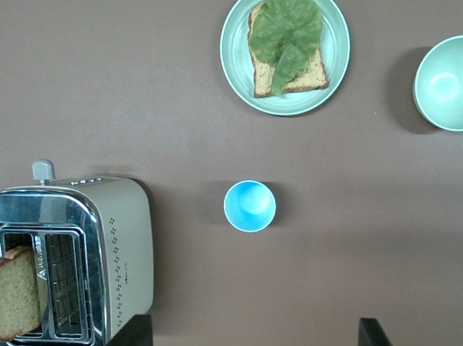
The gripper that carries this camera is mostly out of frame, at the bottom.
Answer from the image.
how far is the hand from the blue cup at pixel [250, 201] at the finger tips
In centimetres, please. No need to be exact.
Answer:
~43 cm
